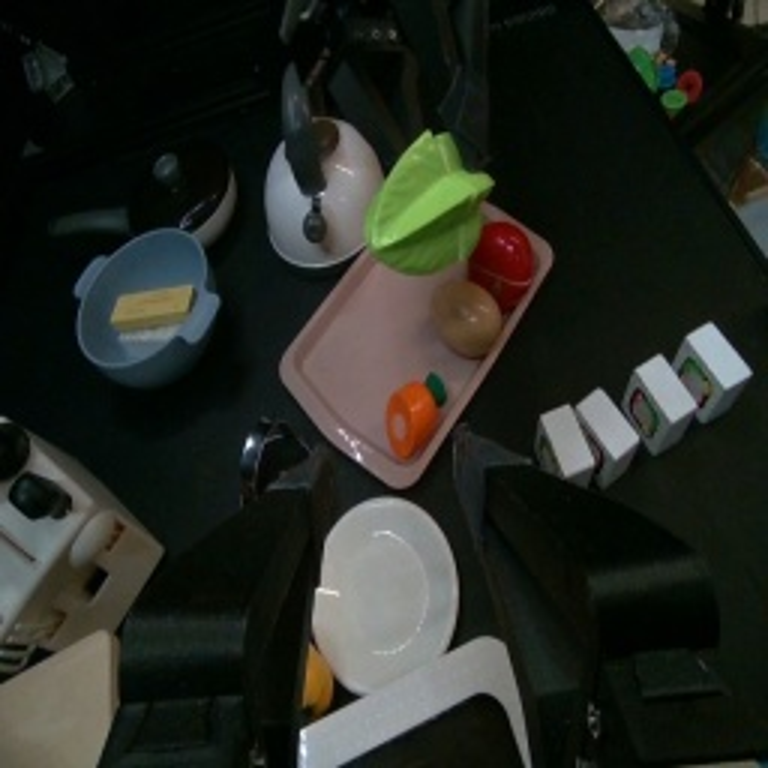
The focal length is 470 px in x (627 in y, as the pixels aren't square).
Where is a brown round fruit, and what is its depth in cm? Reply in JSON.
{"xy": [472, 316], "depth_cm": 34.3}
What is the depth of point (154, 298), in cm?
34.3
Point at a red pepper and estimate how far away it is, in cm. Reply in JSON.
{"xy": [508, 253], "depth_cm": 35.7}
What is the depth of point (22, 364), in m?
0.41
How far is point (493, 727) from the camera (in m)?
0.24
